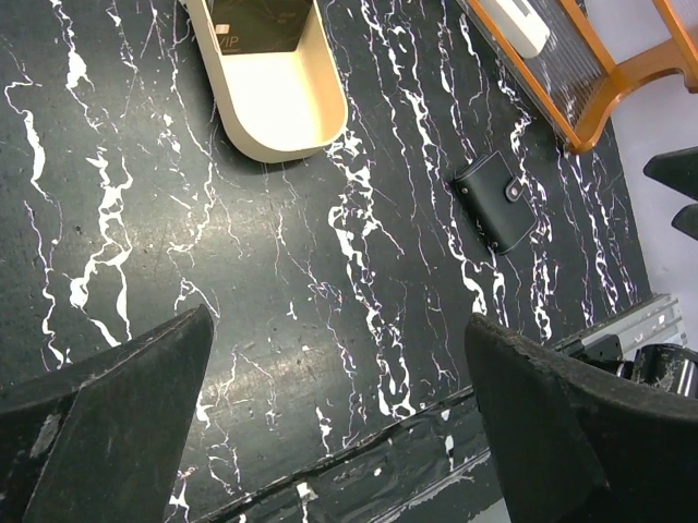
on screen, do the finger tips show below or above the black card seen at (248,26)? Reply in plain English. The finger tips appear below the black card seen at (248,26) in the photo.
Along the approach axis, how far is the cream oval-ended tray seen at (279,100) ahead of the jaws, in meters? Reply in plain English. In the pointing direction, the distance still to close between the jaws and the cream oval-ended tray seen at (279,100) is 0.275 meters.
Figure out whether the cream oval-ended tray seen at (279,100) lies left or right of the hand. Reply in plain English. With the gripper as reference, the cream oval-ended tray seen at (279,100) sits to the left.
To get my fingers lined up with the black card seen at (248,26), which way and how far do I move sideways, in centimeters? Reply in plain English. To be in line with the black card seen at (248,26), the fingertips should slide 7.6 centimeters to the left.
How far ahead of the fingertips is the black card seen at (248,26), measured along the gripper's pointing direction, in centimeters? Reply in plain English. Counting only the direction the gripper points, the black card seen at (248,26) is ahead of the jaw tips by 28.5 centimeters.
